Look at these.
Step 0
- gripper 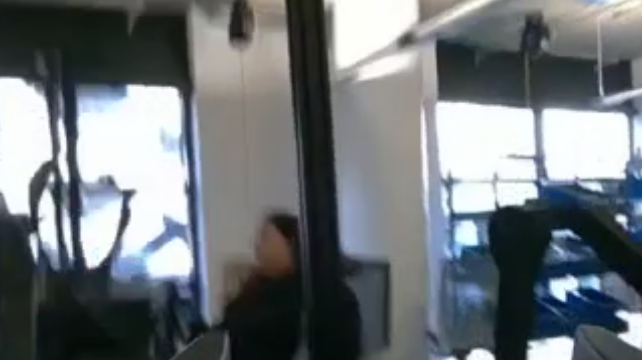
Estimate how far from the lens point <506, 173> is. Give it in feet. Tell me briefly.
Approximately 17.1 feet.
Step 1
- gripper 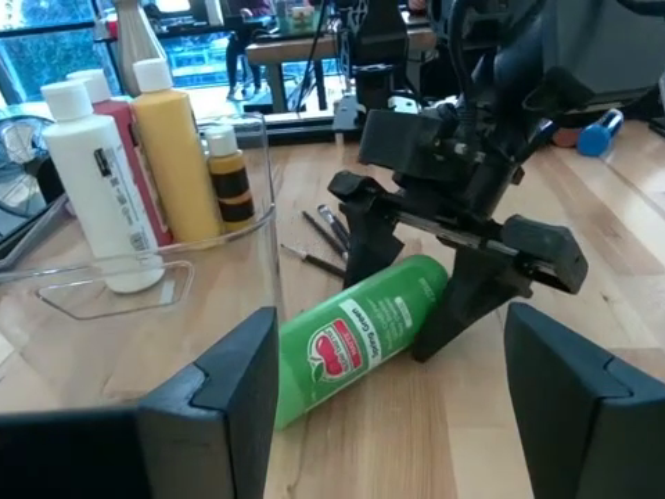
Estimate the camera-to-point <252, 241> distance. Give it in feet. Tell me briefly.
Around 0.7 feet.
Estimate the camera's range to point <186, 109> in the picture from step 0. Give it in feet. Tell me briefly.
Roughly 14.9 feet.
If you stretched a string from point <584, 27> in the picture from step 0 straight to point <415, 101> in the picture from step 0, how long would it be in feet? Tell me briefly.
Looks like 5.2 feet.
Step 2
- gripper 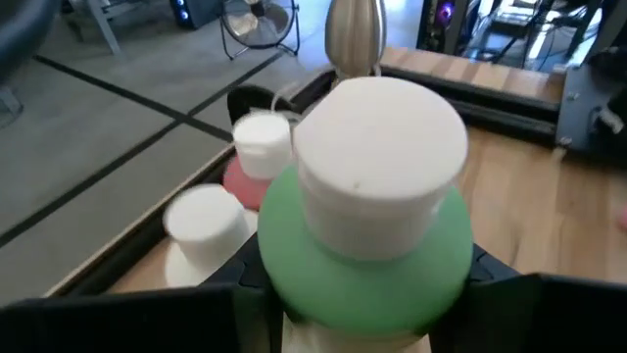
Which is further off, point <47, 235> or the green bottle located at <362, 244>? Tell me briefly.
That would be point <47, 235>.
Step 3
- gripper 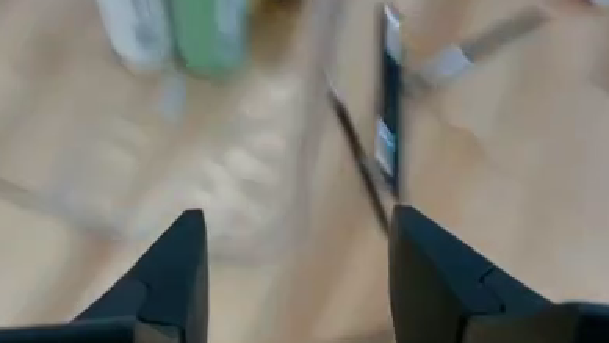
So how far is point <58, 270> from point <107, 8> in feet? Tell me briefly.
Around 0.5 feet.
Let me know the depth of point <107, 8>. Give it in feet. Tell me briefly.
Estimated at 0.9 feet.
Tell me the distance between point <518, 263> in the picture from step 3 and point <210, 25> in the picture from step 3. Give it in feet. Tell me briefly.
roughly 0.8 feet
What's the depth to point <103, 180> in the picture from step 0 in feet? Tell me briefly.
I'd estimate 13.9 feet.
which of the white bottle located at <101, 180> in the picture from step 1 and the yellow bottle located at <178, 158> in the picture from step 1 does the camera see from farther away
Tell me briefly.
The yellow bottle, by depth.
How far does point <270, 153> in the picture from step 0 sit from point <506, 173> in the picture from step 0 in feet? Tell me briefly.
About 6.3 feet, straight-line.
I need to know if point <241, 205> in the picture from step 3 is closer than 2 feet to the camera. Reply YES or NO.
YES.
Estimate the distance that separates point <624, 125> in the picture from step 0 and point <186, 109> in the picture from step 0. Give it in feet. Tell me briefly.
It's about 12.2 feet.
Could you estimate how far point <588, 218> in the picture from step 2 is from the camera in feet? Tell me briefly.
It's 1.0 feet away.
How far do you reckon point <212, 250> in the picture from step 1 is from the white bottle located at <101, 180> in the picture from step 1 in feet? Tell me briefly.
My estimate is 0.5 feet.
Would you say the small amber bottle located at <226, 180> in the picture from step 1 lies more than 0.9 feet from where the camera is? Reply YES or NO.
YES.
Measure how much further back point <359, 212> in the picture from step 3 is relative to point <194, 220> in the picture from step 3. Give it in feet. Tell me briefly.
By about 0.8 feet.
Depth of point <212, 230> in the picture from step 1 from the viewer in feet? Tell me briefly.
1.4 feet.
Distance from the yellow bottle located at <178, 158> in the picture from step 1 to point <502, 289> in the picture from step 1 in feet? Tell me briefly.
0.9 feet
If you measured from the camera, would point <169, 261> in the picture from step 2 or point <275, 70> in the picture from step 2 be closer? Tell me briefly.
That's point <169, 261> in the picture from step 2.
